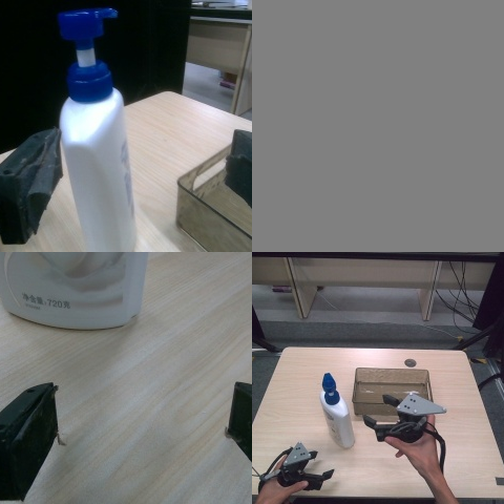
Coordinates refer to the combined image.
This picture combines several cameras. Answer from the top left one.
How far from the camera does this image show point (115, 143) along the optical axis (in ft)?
0.621

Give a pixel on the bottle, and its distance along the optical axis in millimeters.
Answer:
(98,158), 172 millimeters

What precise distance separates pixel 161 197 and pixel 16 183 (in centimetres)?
31.9

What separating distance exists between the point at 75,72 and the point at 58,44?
114.3 centimetres

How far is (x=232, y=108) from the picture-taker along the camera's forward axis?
5.948 feet

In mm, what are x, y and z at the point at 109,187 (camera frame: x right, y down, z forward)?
(-14, 52, 193)

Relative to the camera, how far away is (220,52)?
170.7cm

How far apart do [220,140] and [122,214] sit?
32.7 centimetres

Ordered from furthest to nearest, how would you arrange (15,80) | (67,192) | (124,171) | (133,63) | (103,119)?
(133,63)
(15,80)
(67,192)
(124,171)
(103,119)

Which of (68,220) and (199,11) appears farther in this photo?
(199,11)

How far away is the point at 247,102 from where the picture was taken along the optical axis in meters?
1.823

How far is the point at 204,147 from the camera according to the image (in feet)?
1.499

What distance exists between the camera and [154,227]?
1.024 ft

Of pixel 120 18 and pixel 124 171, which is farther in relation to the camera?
pixel 120 18

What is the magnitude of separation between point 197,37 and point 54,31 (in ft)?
3.786

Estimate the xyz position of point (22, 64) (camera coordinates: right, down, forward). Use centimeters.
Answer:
(-51.8, -30.7, 113.2)

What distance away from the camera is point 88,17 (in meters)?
0.152

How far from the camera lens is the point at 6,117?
1.196m
